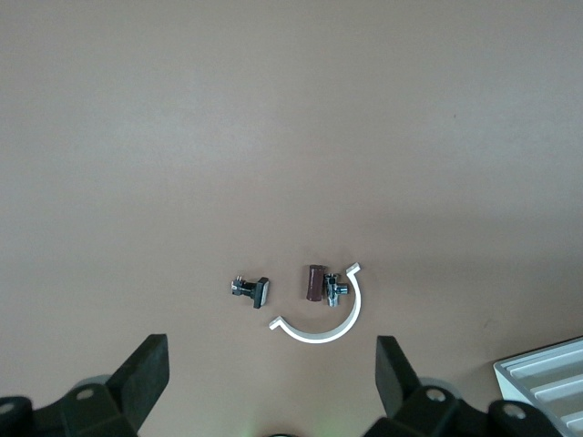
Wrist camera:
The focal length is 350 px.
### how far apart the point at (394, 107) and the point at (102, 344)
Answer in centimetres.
70.0 cm

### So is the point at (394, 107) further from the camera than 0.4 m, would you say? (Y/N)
Y

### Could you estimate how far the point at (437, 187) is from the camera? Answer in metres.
0.617 m from the camera.

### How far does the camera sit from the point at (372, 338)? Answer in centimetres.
The point at (372, 338) sits about 66.2 cm away.

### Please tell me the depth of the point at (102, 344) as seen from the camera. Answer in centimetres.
Approximately 68.1 cm.

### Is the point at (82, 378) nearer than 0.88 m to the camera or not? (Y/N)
Y

